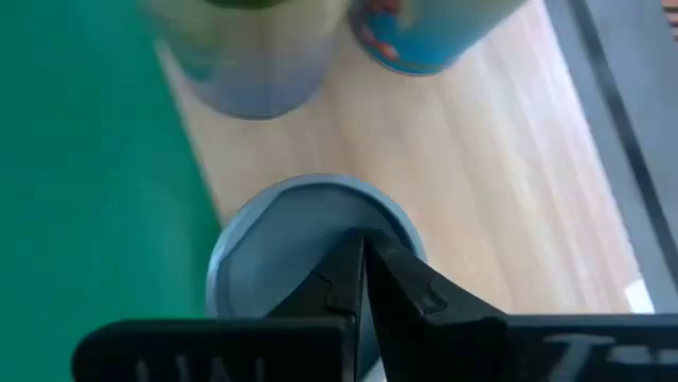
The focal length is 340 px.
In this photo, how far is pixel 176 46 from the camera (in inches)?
4.05

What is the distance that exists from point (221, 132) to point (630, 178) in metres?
0.23

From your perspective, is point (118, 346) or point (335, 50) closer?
point (118, 346)

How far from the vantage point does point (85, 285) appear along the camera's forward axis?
0.18 m

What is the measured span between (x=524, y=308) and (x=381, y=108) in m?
0.12

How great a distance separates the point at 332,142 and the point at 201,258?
0.312 feet

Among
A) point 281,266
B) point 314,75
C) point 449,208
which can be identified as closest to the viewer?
point 281,266

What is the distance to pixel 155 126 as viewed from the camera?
186 mm

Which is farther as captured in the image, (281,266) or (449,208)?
(449,208)

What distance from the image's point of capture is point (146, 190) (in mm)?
184

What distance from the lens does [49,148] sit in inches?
6.94

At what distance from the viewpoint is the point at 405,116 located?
0.551ft

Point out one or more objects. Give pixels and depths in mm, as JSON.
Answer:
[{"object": "shelf board", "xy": [478, 191], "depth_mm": 173}]

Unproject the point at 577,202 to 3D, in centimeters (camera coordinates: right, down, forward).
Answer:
(12.8, 0.6, 18.2)

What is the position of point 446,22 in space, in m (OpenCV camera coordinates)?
(0.039, -0.061, 0.124)

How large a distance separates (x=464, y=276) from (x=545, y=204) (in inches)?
2.29

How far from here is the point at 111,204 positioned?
18.1cm

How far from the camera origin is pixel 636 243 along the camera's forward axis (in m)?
0.19
